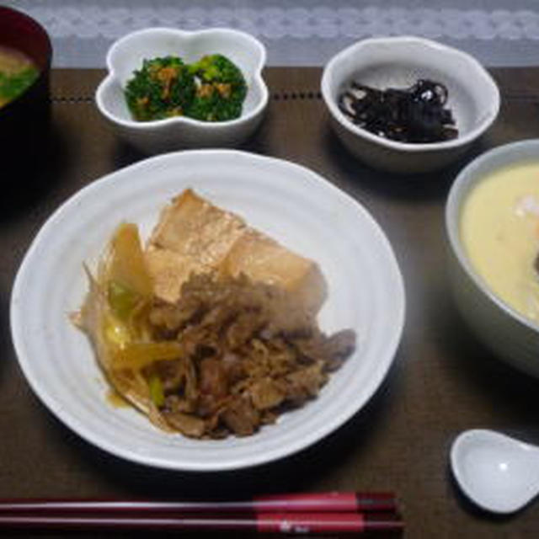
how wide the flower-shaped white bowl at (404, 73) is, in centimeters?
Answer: 11.1 centimeters.
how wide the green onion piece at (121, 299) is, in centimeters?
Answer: 1.5 centimeters.
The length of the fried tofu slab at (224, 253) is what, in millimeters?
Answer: 100 millimeters.
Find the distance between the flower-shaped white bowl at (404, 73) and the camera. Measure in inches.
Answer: 29.2 inches.
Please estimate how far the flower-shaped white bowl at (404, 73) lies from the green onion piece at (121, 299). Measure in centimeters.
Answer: 25.4 centimeters.
